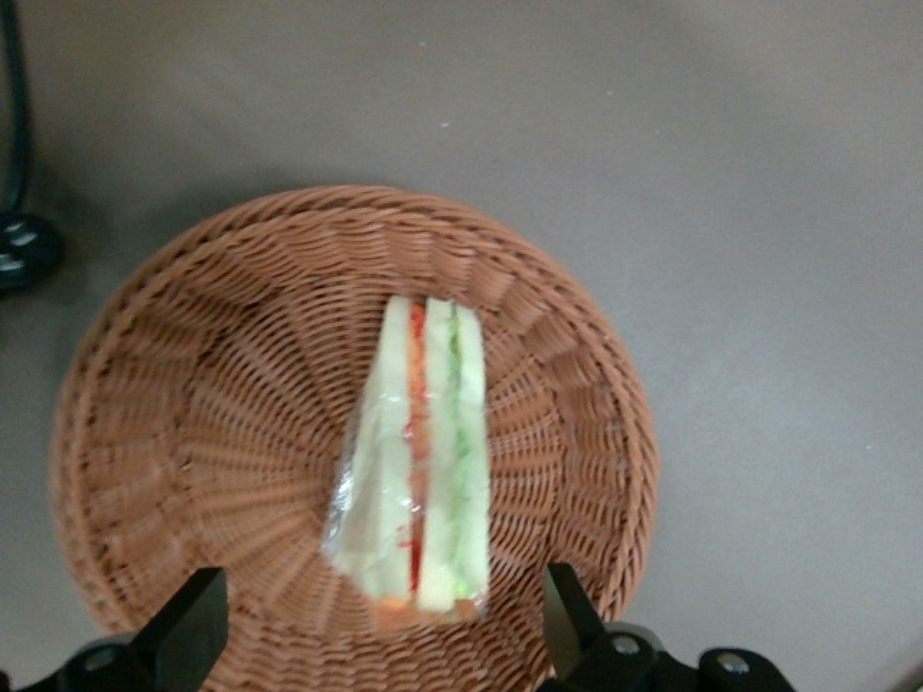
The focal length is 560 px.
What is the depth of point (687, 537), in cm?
34.0
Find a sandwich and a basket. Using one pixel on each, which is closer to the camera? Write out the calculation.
Sandwich: pixel (417, 476), depth: about 25.6 cm
Basket: pixel (173, 433), depth: about 29.6 cm
Compare the depths: 25.6 < 29.6
Closer to the camera: sandwich
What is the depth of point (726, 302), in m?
0.323
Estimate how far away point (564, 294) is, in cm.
27.3
